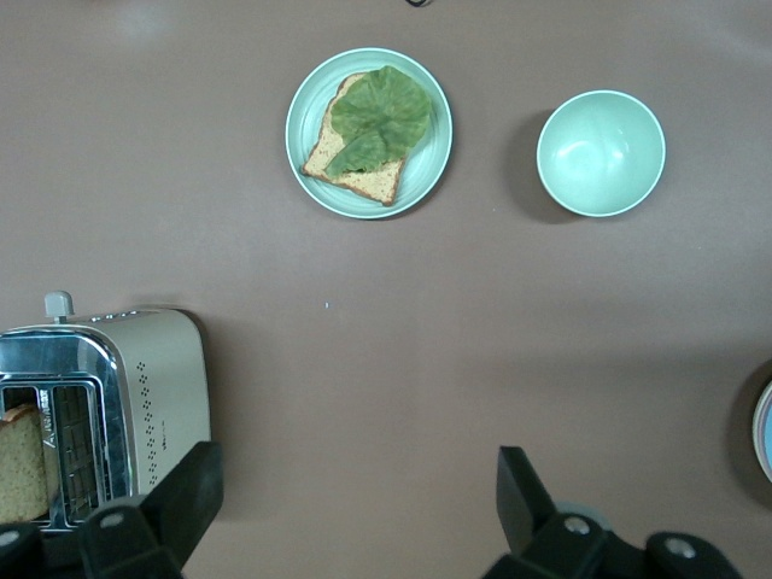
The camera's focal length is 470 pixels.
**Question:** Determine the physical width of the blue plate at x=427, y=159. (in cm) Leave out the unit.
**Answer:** 19.8

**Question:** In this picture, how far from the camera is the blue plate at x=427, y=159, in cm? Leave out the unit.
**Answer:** 56.2

